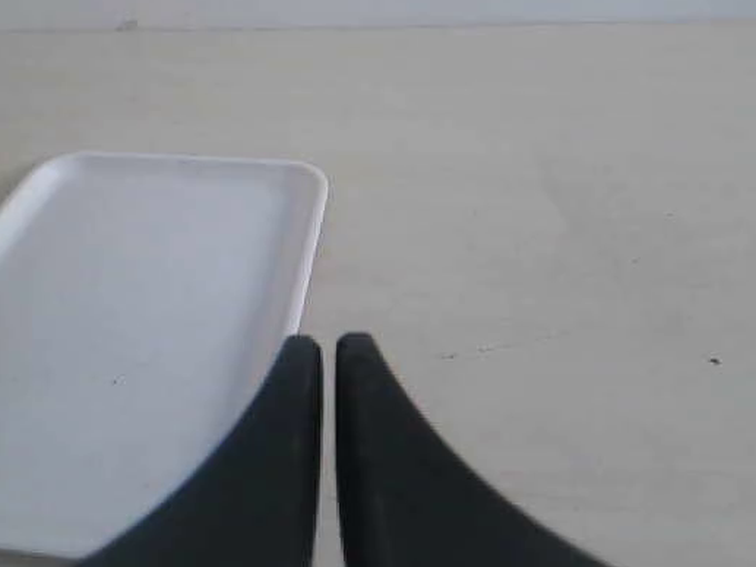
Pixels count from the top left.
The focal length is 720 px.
Along the gripper's pointing direction, would the white tray near (89,326) lie beyond a 52 cm advance? Reply YES or NO.
NO
What lateral correction lines the TCP up with the white tray near (89,326)? No need to be exact.
Looks like 13 cm to the left.
